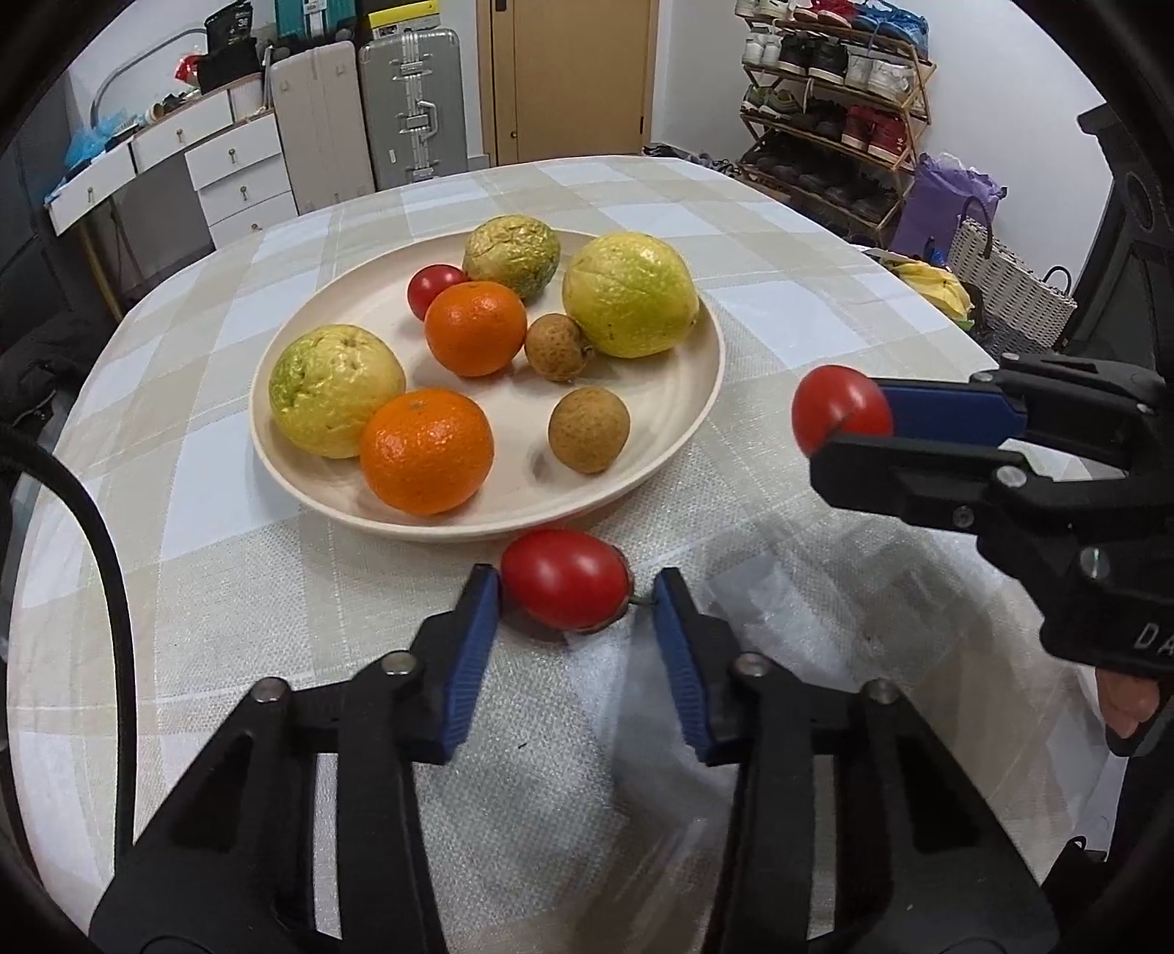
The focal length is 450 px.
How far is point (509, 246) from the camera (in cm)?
22.3
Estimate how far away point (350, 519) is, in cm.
13.1
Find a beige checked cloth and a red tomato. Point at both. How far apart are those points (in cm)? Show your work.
Beige checked cloth: at (221, 587), depth ≈ 14.4 cm
Red tomato: at (567, 580), depth ≈ 12.3 cm
Gap across the image ≈ 15.1 cm
Depth gap = 14.4 − 12.3 = 2.1 cm
Straight-line distance = √(gap across the image² + depth gap²) = √(15.1² + 2.1²) = 15.2 cm
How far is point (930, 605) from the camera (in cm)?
14.5
